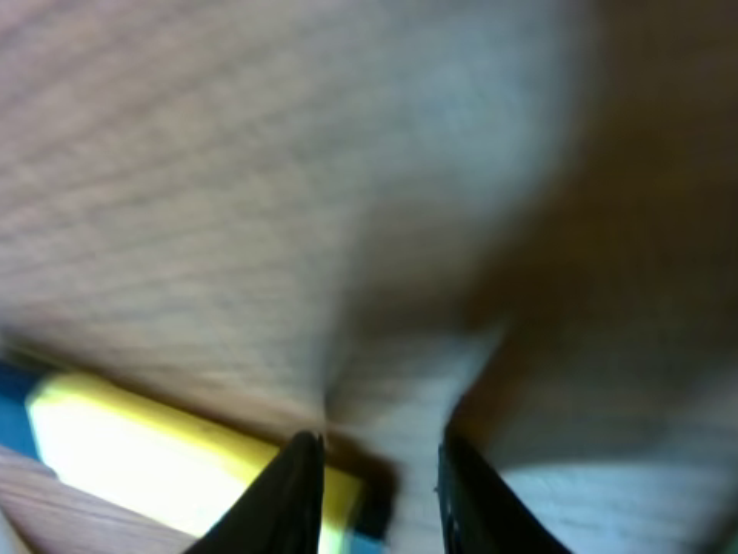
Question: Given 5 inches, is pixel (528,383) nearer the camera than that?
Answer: Yep.

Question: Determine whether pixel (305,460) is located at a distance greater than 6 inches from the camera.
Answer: Nope.

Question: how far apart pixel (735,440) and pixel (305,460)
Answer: 2.6 inches.

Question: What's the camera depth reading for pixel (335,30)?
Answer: 2.7 inches.

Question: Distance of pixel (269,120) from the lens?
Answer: 3.1 inches.

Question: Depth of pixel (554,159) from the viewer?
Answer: 2.6 inches.

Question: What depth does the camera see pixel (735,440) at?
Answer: 2.9 inches.

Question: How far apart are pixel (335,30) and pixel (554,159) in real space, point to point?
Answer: 1.4 inches.

